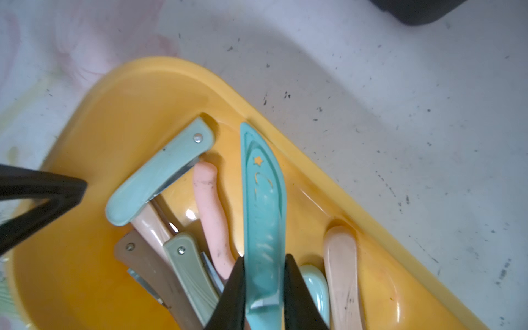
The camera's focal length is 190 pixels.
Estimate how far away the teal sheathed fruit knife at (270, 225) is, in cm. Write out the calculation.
Real span ≈ 1.9 cm
Opposite edges: (243, 227), (285, 225)
Span in the image = √((285 − 243)² + (227 − 225)²) = 42 px
Depth = focal length × real span ÷ span in the image = 190 × 1.9 ÷ 42 = 8.6 cm
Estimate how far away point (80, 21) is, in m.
0.150
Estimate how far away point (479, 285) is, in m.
0.133
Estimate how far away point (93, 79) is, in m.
0.153
